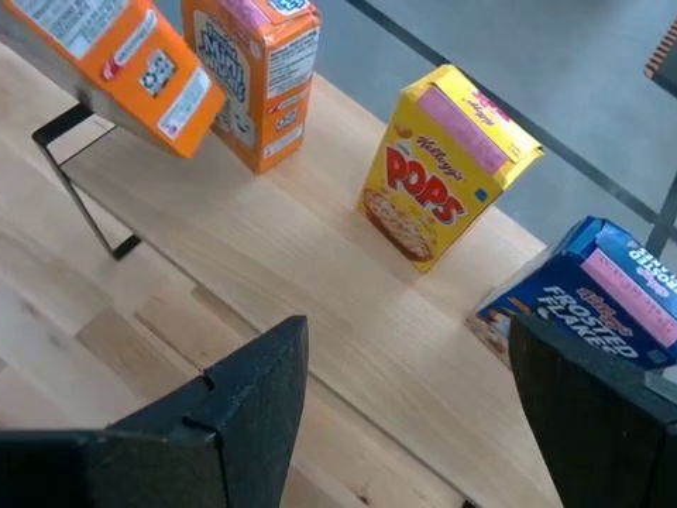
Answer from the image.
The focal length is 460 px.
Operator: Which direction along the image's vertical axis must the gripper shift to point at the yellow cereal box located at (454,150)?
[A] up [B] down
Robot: [A] up
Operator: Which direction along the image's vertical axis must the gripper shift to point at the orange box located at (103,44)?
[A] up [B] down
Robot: [A] up
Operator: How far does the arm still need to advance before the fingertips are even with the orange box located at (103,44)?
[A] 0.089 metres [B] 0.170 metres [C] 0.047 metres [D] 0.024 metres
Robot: [A] 0.089 metres
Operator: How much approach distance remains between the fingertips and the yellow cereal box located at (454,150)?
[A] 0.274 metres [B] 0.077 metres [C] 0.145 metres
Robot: [C] 0.145 metres
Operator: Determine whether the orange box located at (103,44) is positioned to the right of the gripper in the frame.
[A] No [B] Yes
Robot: [A] No
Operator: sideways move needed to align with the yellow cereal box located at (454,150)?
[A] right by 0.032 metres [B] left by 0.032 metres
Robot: [A] right by 0.032 metres
